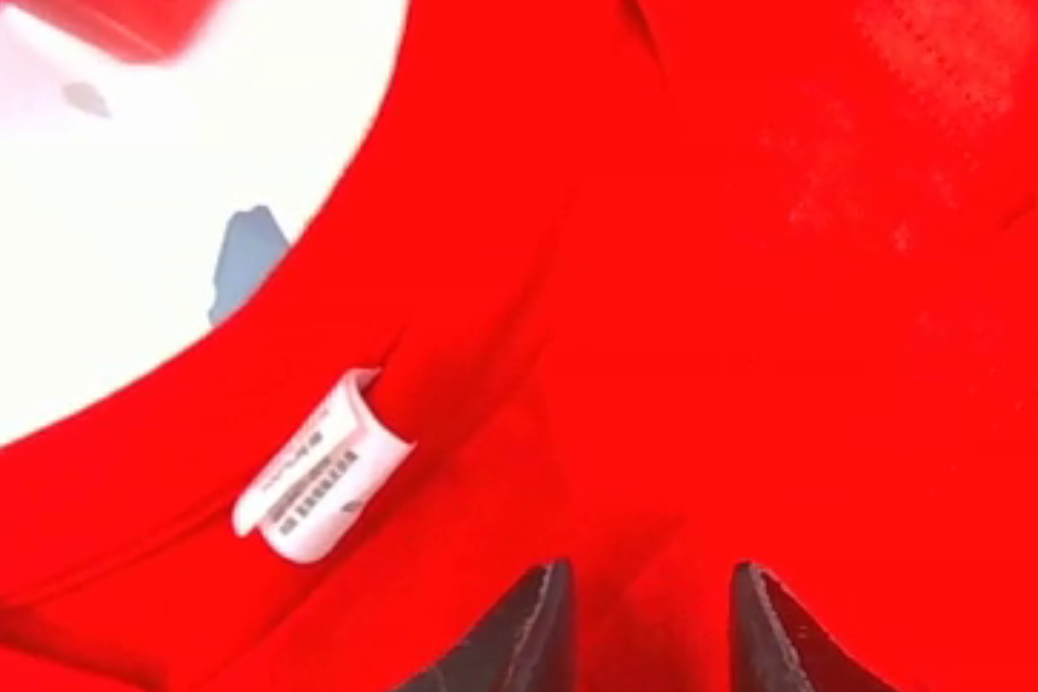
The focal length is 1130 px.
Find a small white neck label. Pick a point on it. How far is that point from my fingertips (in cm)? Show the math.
Where the fingertips would meet: at (647, 596), depth ≈ 14.9 cm
Small white neck label: at (338, 458), depth ≈ 15.9 cm
Forward = object depth − fingertip depth = 15.9 − 14.9 = 1.0 cm
Right of the fingertips ≈ -4.4 cm
Down from the fingertips ≈ -1.8 cm
Distance = √(forward² + right² + down²) = √(1.0² + (-4.4)² + (-1.8)²) = 4.9 cm
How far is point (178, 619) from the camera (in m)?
0.177
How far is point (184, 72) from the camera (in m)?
0.178
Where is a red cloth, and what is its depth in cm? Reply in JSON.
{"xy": [967, 193], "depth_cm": 17.0}
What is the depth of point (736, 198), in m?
0.171
